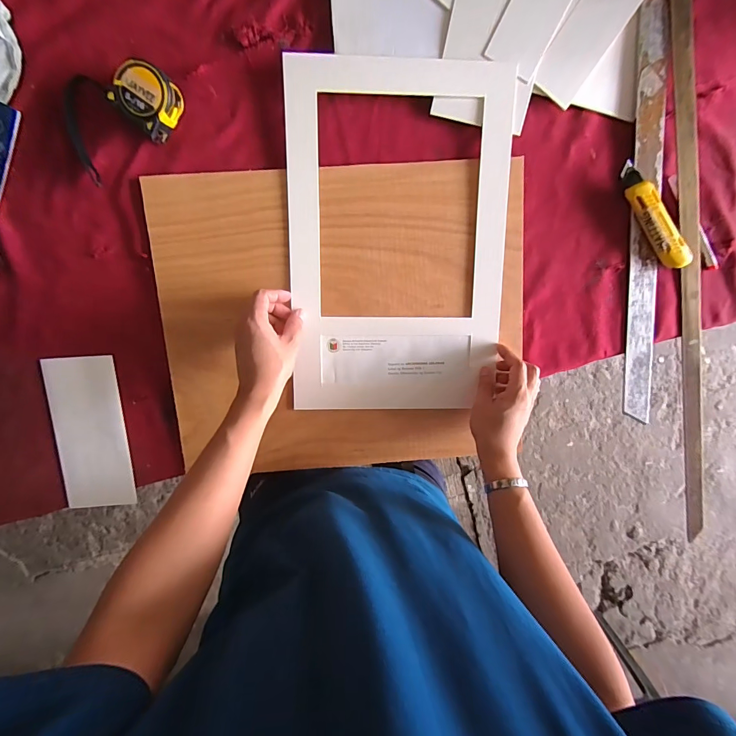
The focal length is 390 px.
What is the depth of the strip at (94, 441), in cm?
53.0
